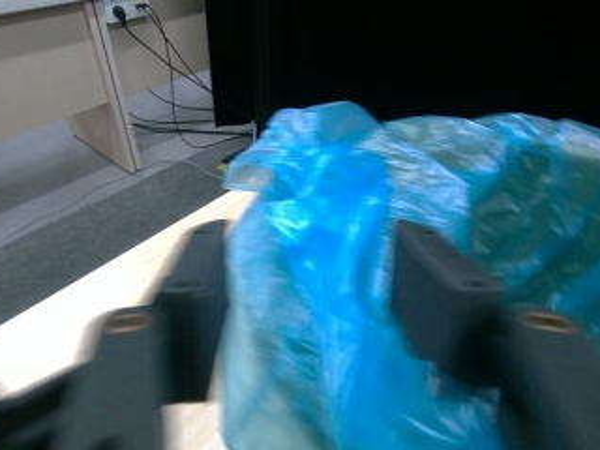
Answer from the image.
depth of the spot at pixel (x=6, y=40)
119.4 cm.
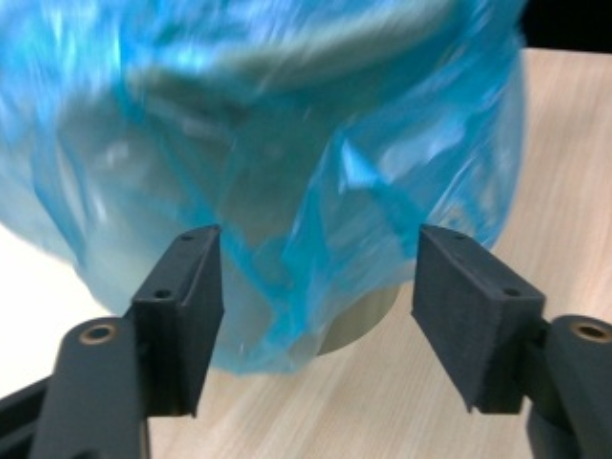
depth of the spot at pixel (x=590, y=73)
44.7 cm.
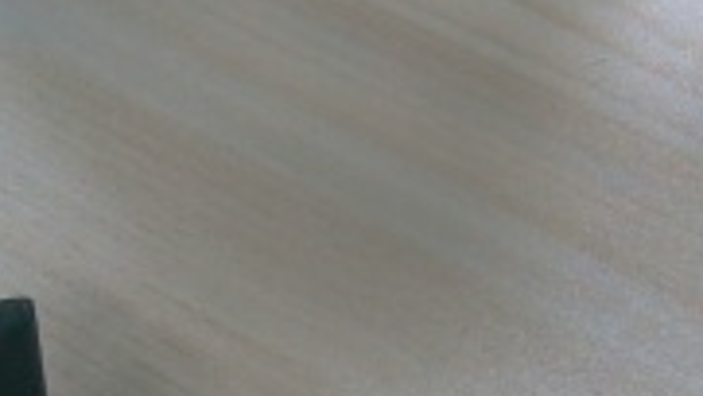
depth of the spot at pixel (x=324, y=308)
10.9 cm.
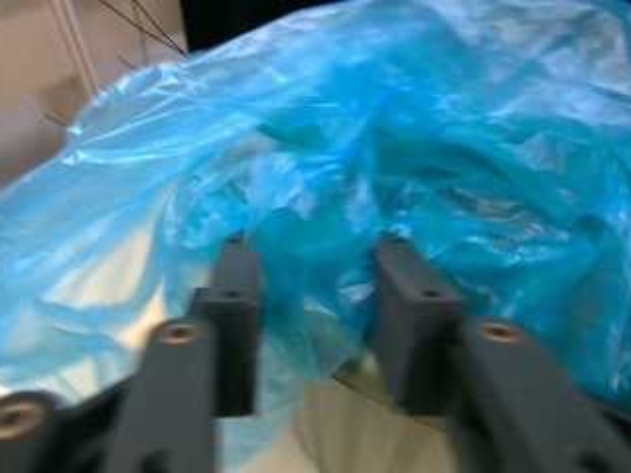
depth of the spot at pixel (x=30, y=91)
135.5 cm.
